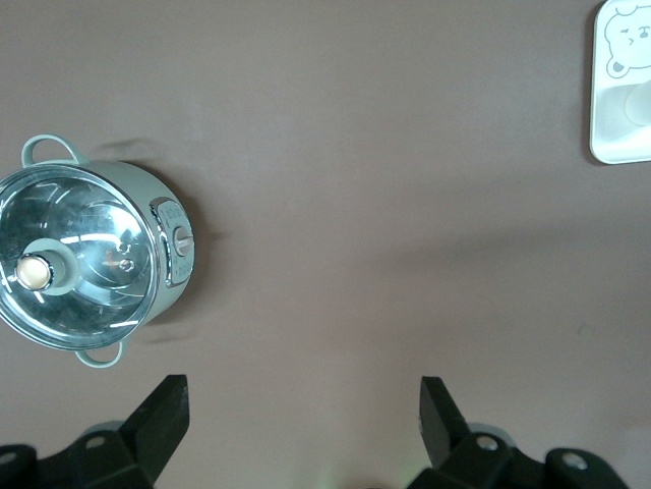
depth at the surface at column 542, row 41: 21 in.
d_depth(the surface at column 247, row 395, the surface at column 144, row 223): 8 in.
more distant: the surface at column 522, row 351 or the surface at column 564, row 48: The surface at column 522, row 351.
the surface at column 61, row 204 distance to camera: 21 in.
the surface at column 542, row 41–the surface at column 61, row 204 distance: 27 in.
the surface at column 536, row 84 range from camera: 22 in.
